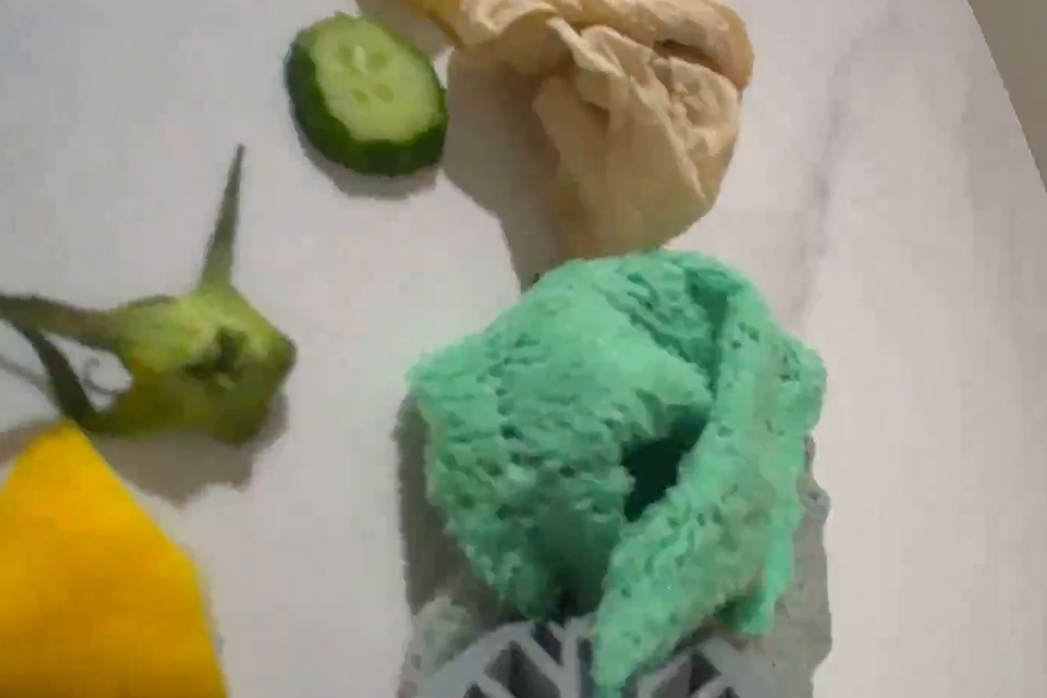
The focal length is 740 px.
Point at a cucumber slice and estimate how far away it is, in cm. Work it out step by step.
Location: (366, 94)
Opposite edges: (288, 96), (446, 96)
Span in pixels = 446 - 288 = 158 px
Real span ≈ 2.6 cm
Depth = focal length · real span / span in pixels = 740 · 2.6 / 158 = 12.2 cm
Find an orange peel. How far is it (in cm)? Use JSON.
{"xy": [85, 612], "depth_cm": 6.9}
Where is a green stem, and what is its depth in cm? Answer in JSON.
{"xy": [192, 366], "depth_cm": 8.1}
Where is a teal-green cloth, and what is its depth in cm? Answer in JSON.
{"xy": [592, 433], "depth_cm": 10.0}
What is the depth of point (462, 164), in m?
0.133
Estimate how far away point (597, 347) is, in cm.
10.6
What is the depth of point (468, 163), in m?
0.134
